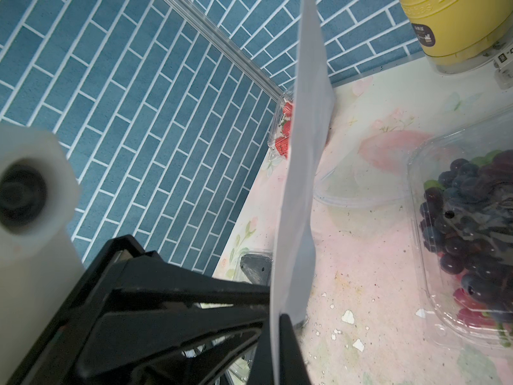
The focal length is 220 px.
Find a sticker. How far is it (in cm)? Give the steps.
Pixel: (424, 34)
Edge pixels: (420, 24), (430, 46)
Size in pixels = √((430 - 420)² + (46 - 24)²) = 24 px
Physical size ≈ 3.6 cm
Depth = focal length × physical size / size in pixels = 220 × 3.6 / 24 = 33.0 cm
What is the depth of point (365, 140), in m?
0.439
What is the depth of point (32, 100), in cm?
47.8
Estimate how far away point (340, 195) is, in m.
0.433
